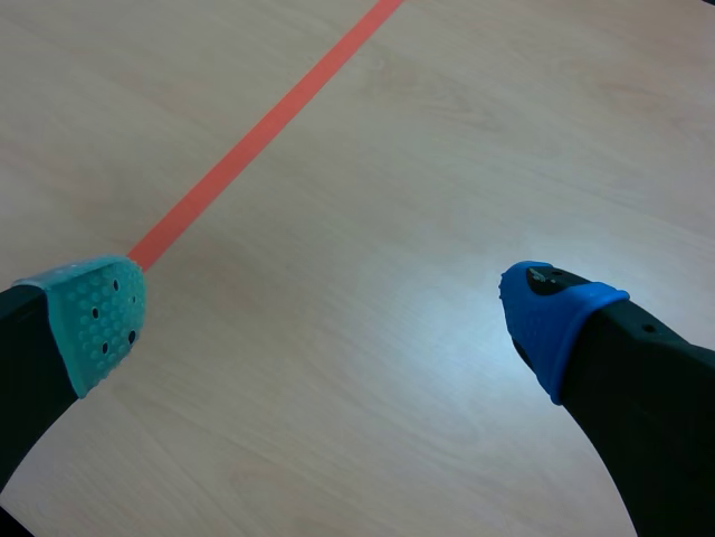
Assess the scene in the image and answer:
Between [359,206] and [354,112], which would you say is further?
[354,112]

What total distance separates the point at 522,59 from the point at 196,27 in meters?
0.31

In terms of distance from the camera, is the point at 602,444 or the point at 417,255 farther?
the point at 417,255

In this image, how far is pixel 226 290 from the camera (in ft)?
0.99

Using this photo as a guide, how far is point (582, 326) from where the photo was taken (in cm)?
8.4

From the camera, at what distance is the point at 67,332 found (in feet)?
0.28

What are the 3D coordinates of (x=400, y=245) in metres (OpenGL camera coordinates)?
(0.027, 0.015, -0.325)

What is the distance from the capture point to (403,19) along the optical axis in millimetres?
432

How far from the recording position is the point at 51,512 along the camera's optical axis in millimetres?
240

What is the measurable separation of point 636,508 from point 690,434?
0.067 feet

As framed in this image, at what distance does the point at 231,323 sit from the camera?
0.958ft

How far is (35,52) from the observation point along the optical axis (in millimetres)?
381

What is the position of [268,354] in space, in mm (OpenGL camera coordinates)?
(-63, -57, -285)

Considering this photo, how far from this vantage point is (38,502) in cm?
24.2

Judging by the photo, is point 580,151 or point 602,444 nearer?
point 602,444

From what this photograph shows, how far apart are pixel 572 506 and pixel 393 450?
0.367 feet

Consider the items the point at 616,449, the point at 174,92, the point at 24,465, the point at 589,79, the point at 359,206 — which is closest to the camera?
the point at 616,449

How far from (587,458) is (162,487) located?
0.26m

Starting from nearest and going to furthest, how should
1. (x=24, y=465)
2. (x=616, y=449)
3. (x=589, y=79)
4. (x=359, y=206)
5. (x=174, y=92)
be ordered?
(x=616, y=449), (x=24, y=465), (x=359, y=206), (x=174, y=92), (x=589, y=79)

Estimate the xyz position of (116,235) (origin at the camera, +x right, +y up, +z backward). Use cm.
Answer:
(-17.9, 2.2, -31.3)

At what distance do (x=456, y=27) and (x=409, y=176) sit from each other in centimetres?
19.2

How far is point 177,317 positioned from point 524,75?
370 mm

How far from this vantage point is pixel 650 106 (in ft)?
1.33
